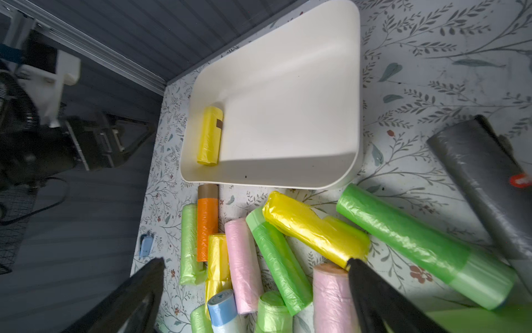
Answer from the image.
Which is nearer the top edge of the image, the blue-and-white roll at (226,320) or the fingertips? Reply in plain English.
The fingertips are nearer the top of the image than the blue-and-white roll at (226,320).
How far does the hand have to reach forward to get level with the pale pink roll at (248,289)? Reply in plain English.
In the pointing direction, the distance still to close between the jaws and the pale pink roll at (248,289) is 11.8 cm.
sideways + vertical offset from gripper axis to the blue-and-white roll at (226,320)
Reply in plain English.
In the gripper frame, pointing the fingers straight at the blue-and-white roll at (226,320) calls for a shift of 4.9 cm to the left and 23.9 cm down.
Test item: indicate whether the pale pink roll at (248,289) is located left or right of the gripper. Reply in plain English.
The pale pink roll at (248,289) is positioned to the gripper's left.
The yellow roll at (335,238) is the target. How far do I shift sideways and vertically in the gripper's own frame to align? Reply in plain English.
Aligning the claw with the yellow roll at (335,238) in the tool frame takes 9.6 cm to the right and 9.5 cm down.
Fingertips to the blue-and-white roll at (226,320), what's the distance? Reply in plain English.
The distance from the fingertips to the blue-and-white roll at (226,320) is 26.1 cm.
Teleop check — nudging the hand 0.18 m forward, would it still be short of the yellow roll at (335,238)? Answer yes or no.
no
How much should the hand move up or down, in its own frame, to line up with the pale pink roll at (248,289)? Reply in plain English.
The TCP, moving up or down in the tool frame to center on the pale pink roll at (248,289), needs to go 20.9 cm down.
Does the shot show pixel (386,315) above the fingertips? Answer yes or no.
No.
